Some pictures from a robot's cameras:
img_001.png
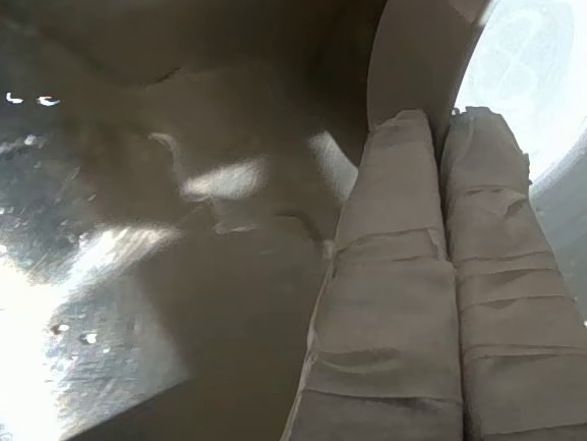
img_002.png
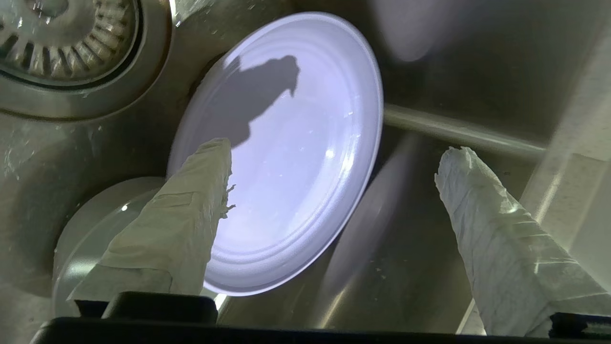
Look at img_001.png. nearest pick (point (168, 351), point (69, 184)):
point (69, 184)
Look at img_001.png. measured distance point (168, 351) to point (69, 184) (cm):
5.6
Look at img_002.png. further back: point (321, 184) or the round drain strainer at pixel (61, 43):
point (321, 184)
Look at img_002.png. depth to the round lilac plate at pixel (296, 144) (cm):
26.2
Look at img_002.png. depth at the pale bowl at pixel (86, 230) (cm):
18.4
